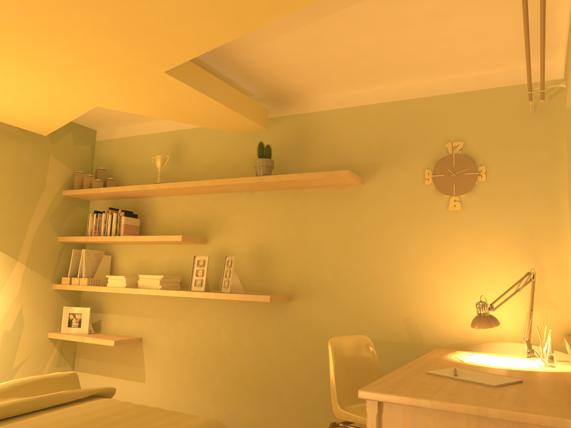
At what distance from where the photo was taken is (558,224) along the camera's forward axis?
2.78 meters

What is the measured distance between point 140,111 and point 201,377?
1.98 meters

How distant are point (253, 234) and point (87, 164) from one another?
188 centimetres

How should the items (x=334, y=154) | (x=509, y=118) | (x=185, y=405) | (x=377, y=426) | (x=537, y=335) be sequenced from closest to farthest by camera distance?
(x=377, y=426)
(x=537, y=335)
(x=509, y=118)
(x=334, y=154)
(x=185, y=405)

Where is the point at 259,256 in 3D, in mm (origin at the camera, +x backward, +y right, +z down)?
(-3630, -190, 309)

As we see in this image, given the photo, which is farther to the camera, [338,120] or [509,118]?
[338,120]

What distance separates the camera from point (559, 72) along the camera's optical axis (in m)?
2.89

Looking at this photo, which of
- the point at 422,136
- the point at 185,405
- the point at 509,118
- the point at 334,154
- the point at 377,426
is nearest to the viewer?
the point at 377,426

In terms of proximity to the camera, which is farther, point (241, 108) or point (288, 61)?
point (241, 108)

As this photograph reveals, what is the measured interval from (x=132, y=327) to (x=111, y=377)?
455 millimetres

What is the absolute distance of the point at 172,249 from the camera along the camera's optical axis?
13.2ft

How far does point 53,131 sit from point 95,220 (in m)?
0.79

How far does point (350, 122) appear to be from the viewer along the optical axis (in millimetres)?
3448

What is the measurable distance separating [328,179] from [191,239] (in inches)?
46.6

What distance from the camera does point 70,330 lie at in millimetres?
4083

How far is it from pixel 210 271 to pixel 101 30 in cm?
204

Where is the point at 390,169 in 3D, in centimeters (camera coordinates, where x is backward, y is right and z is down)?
(-327, 69, -30)

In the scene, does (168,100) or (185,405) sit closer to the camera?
(168,100)

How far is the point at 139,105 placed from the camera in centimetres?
316

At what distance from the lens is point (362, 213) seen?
3.32 meters

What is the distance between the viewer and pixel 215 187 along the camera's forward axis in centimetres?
363

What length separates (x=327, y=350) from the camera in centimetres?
329

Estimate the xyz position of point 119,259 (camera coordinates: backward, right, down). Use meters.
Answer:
(-4.26, -1.43, 0.40)
